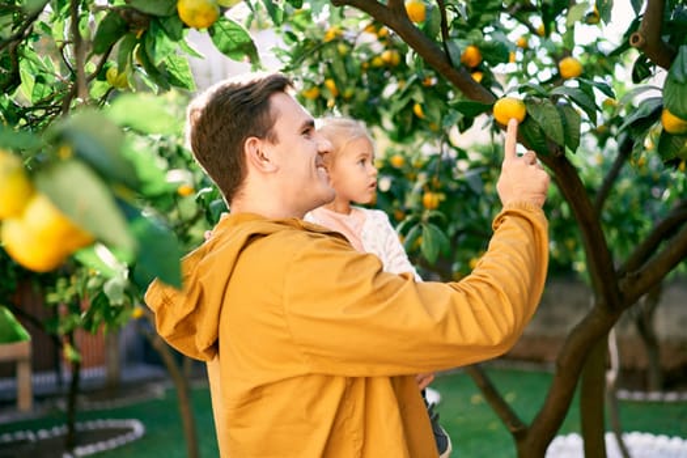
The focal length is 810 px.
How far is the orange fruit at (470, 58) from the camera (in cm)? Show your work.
Endpoints: (471, 45), (471, 68)
Physical size: about 6.7 cm
Size in the image = 68 - 45 = 23 px
Depth = focal length * physical size / size in the image = 810 * 6.7 / 23 = 236.0 cm
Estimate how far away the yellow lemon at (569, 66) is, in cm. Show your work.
Endpoints: (558, 67), (582, 67)
Physical size: about 7.6 cm
Size in the image = 582 - 558 = 24 px
Depth = focal length * physical size / size in the image = 810 * 7.6 / 24 = 256.5 cm
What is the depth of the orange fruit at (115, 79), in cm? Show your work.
Endpoints: (105, 77), (127, 78)
Physical size: about 4.6 cm
Size in the image = sqrt((127 - 105)^2 + (78 - 77)^2) = 22 px
Depth = focal length * physical size / size in the image = 810 * 4.6 / 22 = 169.4 cm
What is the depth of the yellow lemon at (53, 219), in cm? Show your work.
Endpoints: (32, 197), (88, 245)
Physical size: about 6.4 cm
Size in the image = sqrt((88 - 32)^2 + (245 - 197)^2) = 74 px
Depth = focal length * physical size / size in the image = 810 * 6.4 / 74 = 70.1 cm
